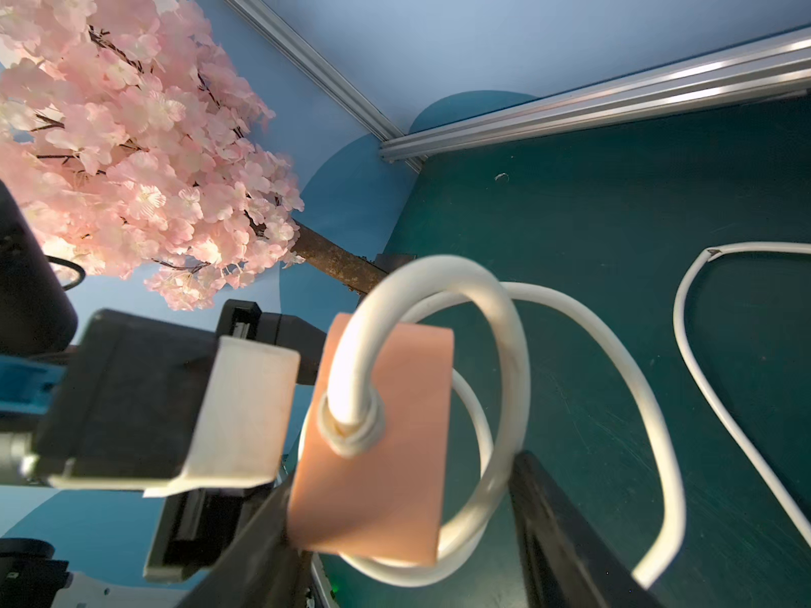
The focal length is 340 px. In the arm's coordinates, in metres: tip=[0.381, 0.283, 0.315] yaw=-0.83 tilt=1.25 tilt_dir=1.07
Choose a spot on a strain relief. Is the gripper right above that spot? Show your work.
Strain relief: pixel (351, 426)
Spot straight below the gripper: (411, 483)
Gap right in the picture ~ 0.013 m (measured parallel to the ground, though from here the point appears left of the landing spot)
Gap up in the picture ~ 0.004 m
Picture right, in the arm's axes = (cos(yaw), sin(yaw)) = (cos(-0.83), sin(-0.83)) = (0.675, -0.738)
Picture up, in the arm's axes = (-sin(yaw), cos(yaw)) = (0.738, 0.675)
Move = gap right * picture right + gap up * picture up = 0.013 * (0.675, -0.738) + 0.004 * (0.738, 0.675) = (0.012, -0.007) m
Target = tip + move = (0.381, 0.283) + (0.012, -0.007) = (0.393, 0.276) m
Distance to move = sqrt(0.012**2 + (-0.007)**2) = 0.014 m
Lined up (within 0.02 m)? 0.014 < 0.02, so yes
